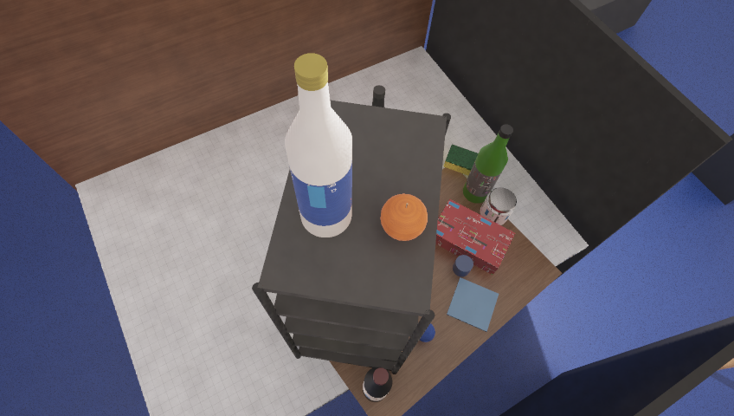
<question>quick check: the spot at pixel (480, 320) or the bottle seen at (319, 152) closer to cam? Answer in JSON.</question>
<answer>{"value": "bottle seen at (319, 152)"}</answer>
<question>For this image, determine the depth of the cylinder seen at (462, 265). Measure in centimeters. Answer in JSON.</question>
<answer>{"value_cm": 118.7}</answer>
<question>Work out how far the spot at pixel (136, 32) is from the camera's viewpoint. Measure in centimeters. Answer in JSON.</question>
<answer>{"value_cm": 103.6}</answer>
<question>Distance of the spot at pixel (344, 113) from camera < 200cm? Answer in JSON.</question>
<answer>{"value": true}</answer>
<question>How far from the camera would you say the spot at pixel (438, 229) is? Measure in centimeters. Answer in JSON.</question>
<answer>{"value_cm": 121.9}</answer>
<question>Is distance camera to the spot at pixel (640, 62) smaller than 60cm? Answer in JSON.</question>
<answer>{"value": false}</answer>
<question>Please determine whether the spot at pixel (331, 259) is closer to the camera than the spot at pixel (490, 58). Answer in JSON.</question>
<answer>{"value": true}</answer>
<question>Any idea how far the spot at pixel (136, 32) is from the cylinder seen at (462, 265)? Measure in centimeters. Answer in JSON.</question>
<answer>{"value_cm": 96.4}</answer>
